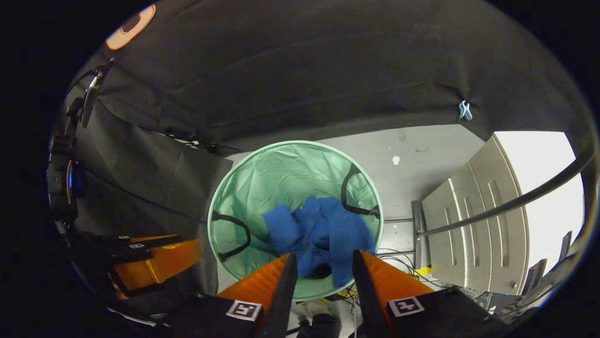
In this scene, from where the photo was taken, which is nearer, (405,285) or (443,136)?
(405,285)

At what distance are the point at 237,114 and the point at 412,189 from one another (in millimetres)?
981

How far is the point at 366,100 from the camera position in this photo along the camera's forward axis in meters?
0.79

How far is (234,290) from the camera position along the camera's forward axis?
0.295ft

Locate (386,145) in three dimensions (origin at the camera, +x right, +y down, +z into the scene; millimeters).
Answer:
(488, -156, 971)

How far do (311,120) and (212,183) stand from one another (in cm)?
69.7

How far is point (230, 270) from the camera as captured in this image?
31.6 centimetres

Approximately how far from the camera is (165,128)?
805 mm

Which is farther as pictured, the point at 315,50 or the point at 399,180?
the point at 399,180

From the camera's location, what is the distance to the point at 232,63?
549 millimetres

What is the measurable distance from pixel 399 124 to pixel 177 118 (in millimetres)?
1227

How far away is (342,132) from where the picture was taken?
1.04 meters

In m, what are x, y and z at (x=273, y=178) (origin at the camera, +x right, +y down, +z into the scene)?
(-0.076, 0.032, 0.536)

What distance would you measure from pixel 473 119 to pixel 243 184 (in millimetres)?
1311

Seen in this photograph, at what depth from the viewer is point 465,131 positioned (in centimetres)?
81.9

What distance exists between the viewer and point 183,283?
647 mm

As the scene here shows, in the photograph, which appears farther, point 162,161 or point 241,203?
point 162,161

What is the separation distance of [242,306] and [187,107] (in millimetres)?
913

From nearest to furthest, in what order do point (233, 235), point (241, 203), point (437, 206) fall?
point (233, 235) < point (241, 203) < point (437, 206)

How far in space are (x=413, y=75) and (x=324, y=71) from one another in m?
0.40

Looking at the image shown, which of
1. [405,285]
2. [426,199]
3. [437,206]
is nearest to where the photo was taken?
[405,285]

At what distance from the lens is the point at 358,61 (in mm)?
577

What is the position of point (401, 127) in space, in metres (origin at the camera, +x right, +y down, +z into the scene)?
(0.607, -0.298, 0.983)
